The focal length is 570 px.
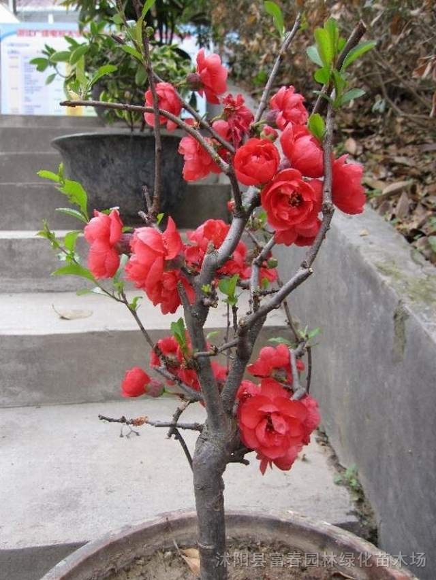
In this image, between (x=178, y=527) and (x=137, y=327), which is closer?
(x=178, y=527)

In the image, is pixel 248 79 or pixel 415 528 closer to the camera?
pixel 415 528

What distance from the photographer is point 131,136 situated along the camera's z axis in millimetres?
2211

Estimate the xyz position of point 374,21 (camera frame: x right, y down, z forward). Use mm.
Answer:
(434, -748, 1584)

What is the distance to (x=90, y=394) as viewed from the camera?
5.62 feet

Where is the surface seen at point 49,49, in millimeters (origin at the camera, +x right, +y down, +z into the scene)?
(-791, -1132, 2676)

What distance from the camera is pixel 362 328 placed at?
4.03 feet

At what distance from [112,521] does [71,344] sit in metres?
0.64

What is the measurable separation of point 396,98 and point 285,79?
0.62 m

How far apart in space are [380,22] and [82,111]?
2.89m

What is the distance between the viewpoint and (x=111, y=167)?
225 cm

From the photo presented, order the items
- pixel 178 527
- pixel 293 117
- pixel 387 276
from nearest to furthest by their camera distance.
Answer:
1. pixel 293 117
2. pixel 178 527
3. pixel 387 276

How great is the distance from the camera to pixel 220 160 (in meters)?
0.68

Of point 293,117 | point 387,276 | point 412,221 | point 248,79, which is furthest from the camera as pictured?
point 248,79

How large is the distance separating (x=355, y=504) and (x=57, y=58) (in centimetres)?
183

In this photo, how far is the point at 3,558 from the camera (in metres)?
1.09

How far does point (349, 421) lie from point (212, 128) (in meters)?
0.83

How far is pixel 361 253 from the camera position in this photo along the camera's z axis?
4.17 feet

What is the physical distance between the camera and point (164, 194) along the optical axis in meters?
2.29

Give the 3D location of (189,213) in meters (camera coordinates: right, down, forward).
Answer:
(-0.13, -0.35, 2.59)

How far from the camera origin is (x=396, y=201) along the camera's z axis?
1636mm

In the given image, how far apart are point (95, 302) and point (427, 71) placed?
4.21 feet
